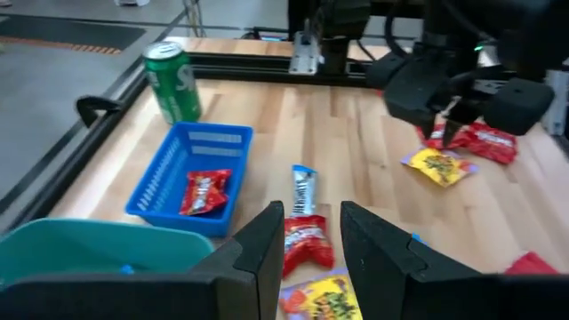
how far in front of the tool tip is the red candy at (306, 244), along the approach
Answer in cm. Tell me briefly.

Roughly 16.9 centimetres.

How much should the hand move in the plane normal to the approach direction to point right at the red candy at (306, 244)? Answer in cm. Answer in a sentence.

Go 1.0 centimetres right and 13.6 centimetres down.

